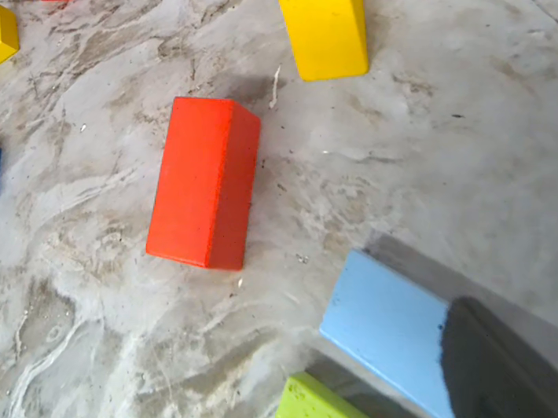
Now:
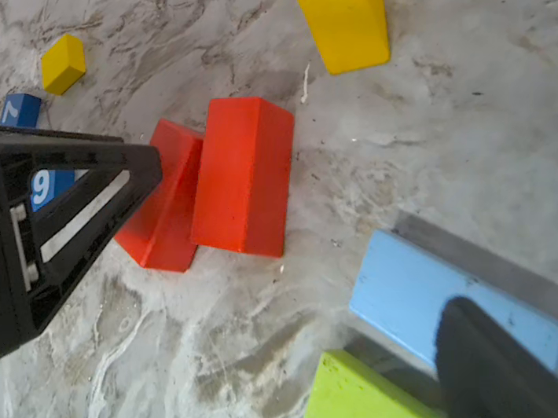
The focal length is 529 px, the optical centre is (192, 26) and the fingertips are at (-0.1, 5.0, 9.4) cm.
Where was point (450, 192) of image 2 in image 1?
[426, 214]
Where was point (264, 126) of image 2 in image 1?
[233, 130]
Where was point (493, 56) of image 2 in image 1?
[475, 80]
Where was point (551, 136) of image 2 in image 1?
[530, 165]
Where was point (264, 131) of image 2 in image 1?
[233, 135]
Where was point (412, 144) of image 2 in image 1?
[387, 162]
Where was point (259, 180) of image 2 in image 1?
[225, 186]
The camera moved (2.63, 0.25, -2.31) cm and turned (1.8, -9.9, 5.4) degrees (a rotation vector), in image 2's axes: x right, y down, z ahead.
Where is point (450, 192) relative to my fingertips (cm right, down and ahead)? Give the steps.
In image 1: (426, 214)
Lens distortion: small
Corrected for the turn = (426, 214) rotated by (-1.8, 9.9, -5.4) degrees = (570, 223)
Parallax in x = 570 − 450 = 120 px
Pixels from centre = 570 − 192 = 378 px
Depth = (focal length × move right − pixels from centre × move ahead) ÷ parallax = (529 × 2.63 − 378 × (-2.31)) ÷ 120 = (1391.27 − (-873.18)) ÷ 120 = 2264.45 ÷ 120 = 18.9 cm
Right of the camera ≈ 9.2 cm
Down from the camera ≈ 5.6 cm
From the fingertips = (right, down, depth) − fingertips = (9.2, 5.6, 18.9) − (-0.1, 5.0, 9.4) = (9.3, 0.6, 9.5) cm
Between the fingers? no
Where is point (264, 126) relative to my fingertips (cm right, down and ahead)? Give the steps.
In image 1: (233, 130)
Lens distortion: small
Corrected for the turn = (233, 130) rotated by (-1.8, 9.9, -5.4) degrees = (339, 142)
Parallax in x = 339 − 264 = 75 px
Pixels from centre = 339 − 192 = 147 px
Depth = (focal length × move right − pixels from centre × move ahead) ÷ parallax = (529 × 2.63 − 147 × (-2.31)) ÷ 75 = (1391.27 − (-339.57)) ÷ 75 = 1730.84 ÷ 75 = 23.1 cm
Right of the camera ≈ 3.2 cm
Down from the camera ≈ 4.1 cm
From the fingertips = (right, down, depth) − fingertips = (3.2, 4.1, 23.1) − (-0.1, 5.0, 9.4) = (3.3, -0.9, 13.7) cm
Between the fingers? no
